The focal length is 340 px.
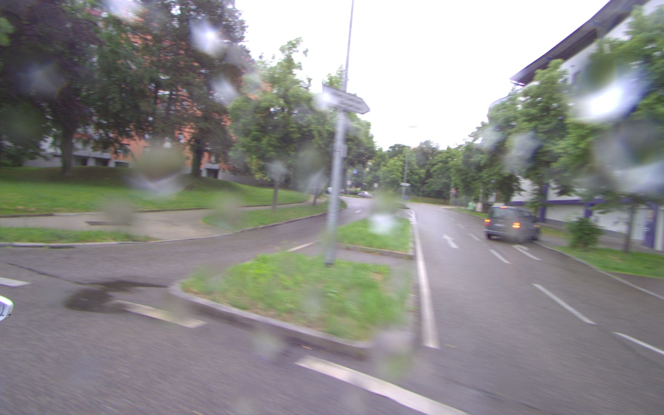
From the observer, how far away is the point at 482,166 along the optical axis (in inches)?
1393

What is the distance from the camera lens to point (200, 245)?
34.2 ft

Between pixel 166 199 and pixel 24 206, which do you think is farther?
pixel 166 199

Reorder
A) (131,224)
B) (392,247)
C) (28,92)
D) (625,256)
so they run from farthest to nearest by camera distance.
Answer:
(28,92) > (625,256) > (131,224) > (392,247)

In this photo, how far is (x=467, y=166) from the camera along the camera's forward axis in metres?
40.5

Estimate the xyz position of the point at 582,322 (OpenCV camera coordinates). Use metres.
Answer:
(4.26, 1.74, 5.82)

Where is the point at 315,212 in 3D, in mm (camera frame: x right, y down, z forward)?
(-1369, -345, 25458)

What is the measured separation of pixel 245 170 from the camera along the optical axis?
3461 cm

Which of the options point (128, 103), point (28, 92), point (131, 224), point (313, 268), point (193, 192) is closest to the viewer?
point (313, 268)

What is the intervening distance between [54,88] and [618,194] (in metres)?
28.7

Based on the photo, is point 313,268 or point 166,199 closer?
point 313,268

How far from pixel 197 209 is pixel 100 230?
30.6 ft

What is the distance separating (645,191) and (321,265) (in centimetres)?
1736

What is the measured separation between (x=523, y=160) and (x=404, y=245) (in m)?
21.8

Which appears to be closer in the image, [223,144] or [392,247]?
[392,247]

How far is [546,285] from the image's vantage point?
860 centimetres

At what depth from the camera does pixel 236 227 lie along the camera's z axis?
14444 millimetres

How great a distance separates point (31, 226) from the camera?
396 inches

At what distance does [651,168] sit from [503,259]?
6033mm

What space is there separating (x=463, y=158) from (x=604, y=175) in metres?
25.5

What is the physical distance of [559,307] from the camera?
6.71 meters

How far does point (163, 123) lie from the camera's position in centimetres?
2829

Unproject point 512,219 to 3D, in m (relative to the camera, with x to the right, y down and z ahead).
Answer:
(9.23, 0.12, 17.61)
